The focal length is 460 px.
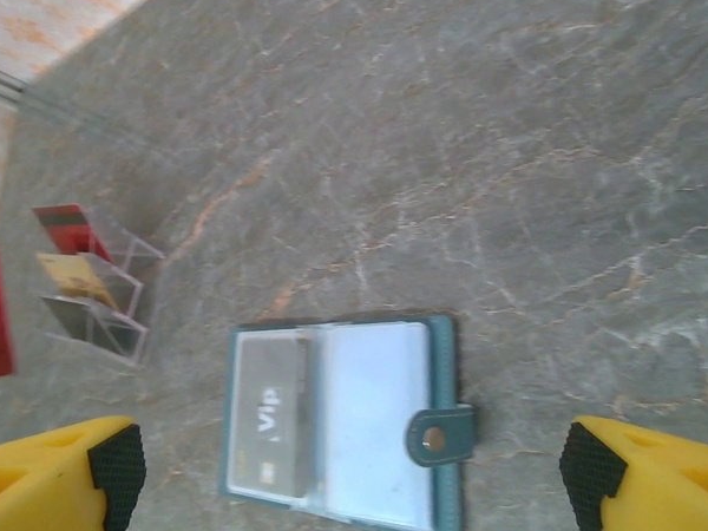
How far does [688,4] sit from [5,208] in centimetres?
74.3

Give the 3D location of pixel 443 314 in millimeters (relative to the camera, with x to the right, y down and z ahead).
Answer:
(45, 25, 234)

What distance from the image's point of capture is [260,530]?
0.272 metres

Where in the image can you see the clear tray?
[133,327]

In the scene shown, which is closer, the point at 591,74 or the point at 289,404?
the point at 591,74

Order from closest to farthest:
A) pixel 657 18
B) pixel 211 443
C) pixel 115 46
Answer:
pixel 657 18 → pixel 211 443 → pixel 115 46

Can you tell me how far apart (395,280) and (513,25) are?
14.9 cm

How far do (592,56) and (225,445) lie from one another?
0.976 feet

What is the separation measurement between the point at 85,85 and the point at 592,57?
554mm

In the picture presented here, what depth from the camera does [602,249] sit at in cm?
19.9

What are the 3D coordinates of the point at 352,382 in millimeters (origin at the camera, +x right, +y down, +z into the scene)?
(-1, 62, 244)

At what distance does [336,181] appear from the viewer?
0.954 feet

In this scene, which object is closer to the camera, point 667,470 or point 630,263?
point 667,470

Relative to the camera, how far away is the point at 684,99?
192 mm

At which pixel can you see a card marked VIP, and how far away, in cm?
[269, 415], 27.0 cm

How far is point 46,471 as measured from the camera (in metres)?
0.067

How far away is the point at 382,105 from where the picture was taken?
0.282 metres

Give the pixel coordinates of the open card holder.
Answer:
[369,410]

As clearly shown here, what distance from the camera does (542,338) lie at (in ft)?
0.675

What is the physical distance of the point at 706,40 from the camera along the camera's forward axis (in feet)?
0.631
